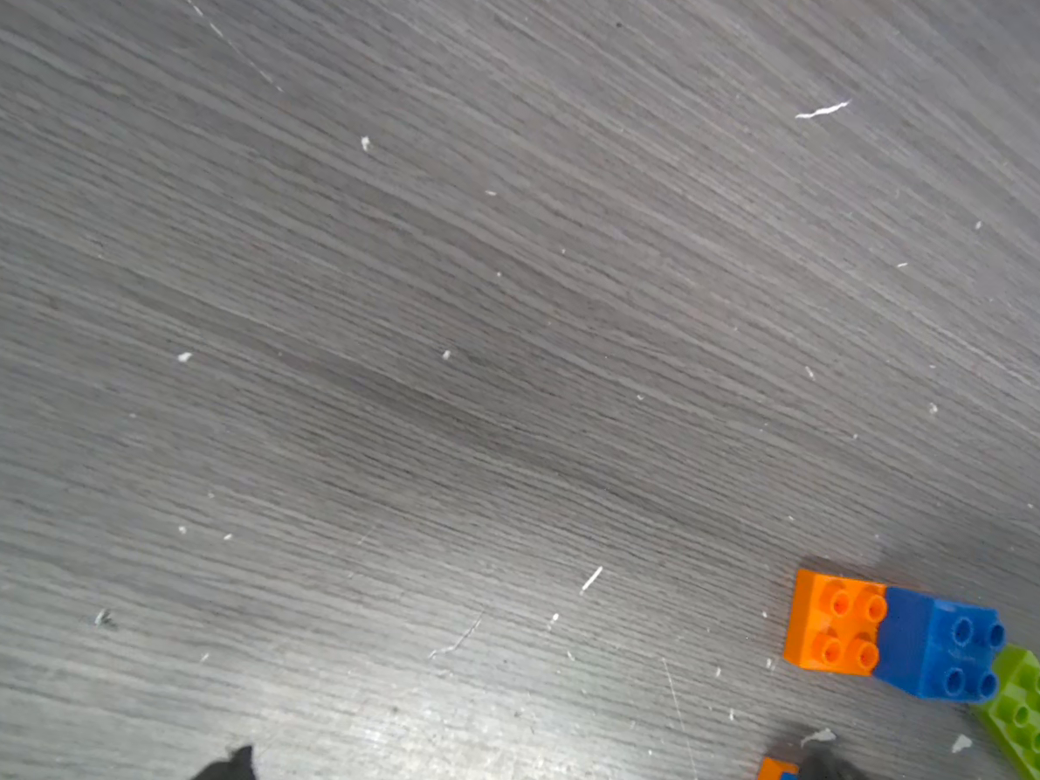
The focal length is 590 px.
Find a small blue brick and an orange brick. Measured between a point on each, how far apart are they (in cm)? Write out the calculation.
Small blue brick: pixel (940, 639), depth ≈ 19.6 cm
Orange brick: pixel (836, 606), depth ≈ 20.7 cm
Gap across the image ≈ 3.0 cm
Depth gap = 20.7 - 19.6 = 1.1 cm
Total distance = √(gap across the image² + depth gap²) = √(3.0² + 1.1²) = 3.2 cm
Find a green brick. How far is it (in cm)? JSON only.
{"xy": [1028, 719], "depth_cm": 23.4}
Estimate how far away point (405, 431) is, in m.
0.168
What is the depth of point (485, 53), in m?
0.170
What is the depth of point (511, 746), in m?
0.182
